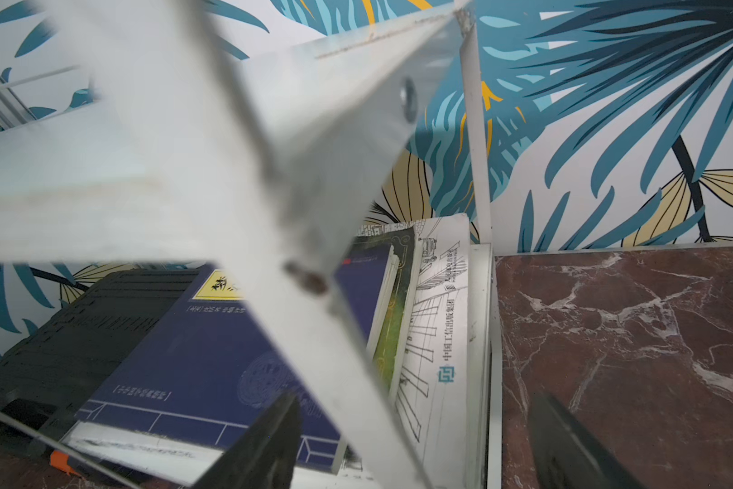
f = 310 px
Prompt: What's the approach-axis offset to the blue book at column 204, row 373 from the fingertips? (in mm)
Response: 73 mm

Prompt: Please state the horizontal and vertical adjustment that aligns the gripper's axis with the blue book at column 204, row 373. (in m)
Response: left 0.13 m, down 0.07 m

